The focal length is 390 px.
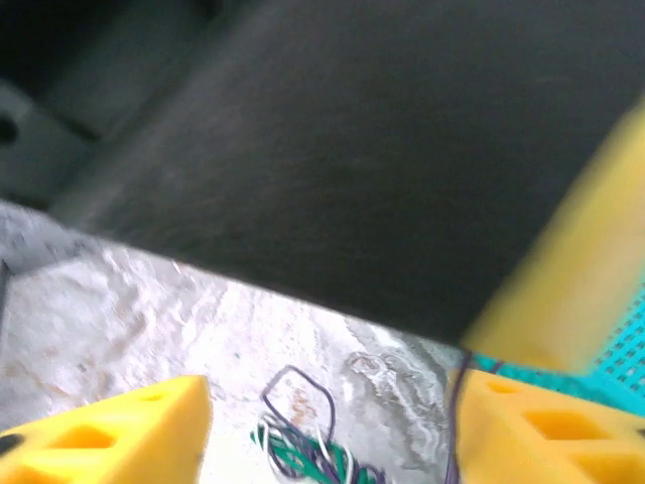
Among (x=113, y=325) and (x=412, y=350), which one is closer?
(x=412, y=350)

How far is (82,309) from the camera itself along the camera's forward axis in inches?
15.83

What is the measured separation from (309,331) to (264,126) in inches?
13.40

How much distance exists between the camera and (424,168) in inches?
1.30

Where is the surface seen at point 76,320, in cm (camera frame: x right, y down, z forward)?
(-24.7, 7.7, 38.9)

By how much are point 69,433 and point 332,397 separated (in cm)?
25.4

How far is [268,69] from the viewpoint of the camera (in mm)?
32

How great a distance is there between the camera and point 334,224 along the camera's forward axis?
0.033 metres

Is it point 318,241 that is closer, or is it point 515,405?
point 318,241

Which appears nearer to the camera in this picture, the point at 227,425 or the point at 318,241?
the point at 318,241

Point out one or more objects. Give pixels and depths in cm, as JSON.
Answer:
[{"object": "dark unfocused mass", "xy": [333, 152], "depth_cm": 3.3}, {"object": "worktop", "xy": [152, 301], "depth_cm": 40.4}]

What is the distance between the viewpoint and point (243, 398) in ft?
1.008

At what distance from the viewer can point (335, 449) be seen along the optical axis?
0.888 ft

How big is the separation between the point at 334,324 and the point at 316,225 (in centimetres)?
34.2

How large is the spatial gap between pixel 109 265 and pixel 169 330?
148 mm

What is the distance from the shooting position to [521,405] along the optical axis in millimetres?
72

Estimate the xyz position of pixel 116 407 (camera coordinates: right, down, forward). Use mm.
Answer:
(-39, 31, 74)

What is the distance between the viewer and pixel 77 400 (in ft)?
1.028
